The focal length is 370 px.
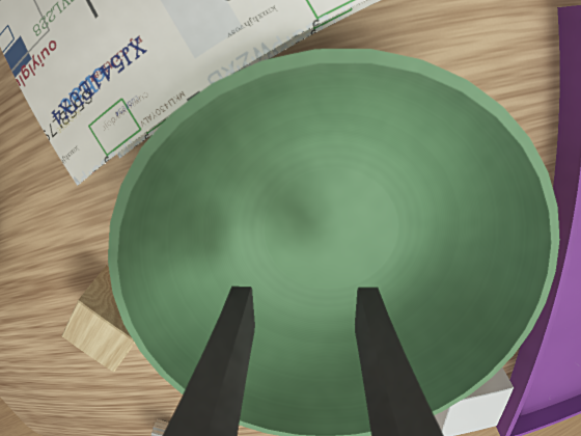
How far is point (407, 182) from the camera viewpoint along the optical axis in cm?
12.6

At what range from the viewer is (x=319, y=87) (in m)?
0.10

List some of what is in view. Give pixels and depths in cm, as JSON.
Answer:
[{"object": "bowl", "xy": [332, 225], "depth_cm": 13.6}, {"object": "cube", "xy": [99, 324], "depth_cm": 13.1}]

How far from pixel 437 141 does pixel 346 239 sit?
50 mm

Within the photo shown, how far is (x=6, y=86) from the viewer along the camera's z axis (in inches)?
4.72

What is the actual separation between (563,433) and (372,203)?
0.941 feet

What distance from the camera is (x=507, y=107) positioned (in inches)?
4.64

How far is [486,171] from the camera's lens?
0.10m

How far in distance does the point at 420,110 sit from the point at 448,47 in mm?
36

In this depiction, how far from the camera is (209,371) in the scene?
0.228ft

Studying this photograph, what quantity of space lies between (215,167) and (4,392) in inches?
10.76

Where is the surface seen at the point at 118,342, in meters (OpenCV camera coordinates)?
(-0.070, 0.050, 0.134)

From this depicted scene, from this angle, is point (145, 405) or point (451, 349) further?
point (145, 405)

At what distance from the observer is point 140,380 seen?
0.602 feet

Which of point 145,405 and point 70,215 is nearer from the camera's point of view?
point 70,215

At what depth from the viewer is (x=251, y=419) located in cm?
12.0

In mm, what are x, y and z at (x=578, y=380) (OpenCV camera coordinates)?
(190, 114, 180)
